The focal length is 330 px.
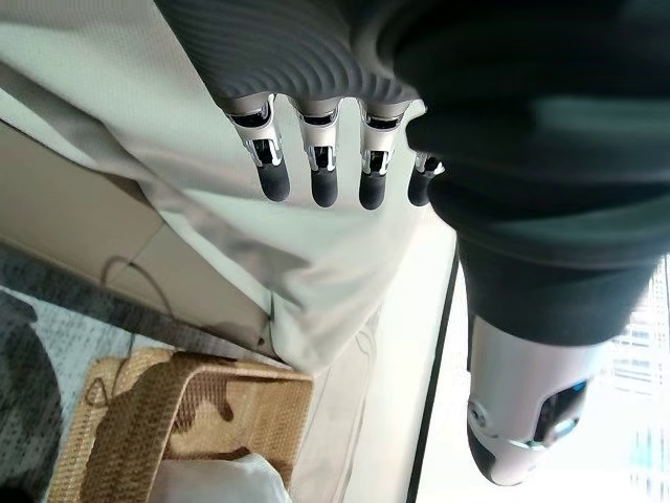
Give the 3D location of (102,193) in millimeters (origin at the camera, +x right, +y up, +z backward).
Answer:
(-190, 60, -261)

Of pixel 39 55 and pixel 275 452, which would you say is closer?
pixel 39 55

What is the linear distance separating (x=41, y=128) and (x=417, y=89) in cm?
27.1

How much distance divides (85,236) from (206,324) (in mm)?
156

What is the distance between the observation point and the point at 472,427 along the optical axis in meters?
0.071

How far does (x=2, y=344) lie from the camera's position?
1.226 feet

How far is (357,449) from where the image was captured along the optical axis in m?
1.194

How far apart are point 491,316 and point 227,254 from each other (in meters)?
0.330

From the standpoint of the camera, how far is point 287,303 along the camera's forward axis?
42.9 cm

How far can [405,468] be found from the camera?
1.683 metres

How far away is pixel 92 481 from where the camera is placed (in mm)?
402

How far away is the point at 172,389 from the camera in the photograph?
374 mm

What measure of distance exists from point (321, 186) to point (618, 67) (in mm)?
126

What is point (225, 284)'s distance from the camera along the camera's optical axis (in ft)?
1.220

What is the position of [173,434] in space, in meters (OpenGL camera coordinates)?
(-0.235, -0.232, -0.458)

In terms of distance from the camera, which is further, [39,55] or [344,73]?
[39,55]
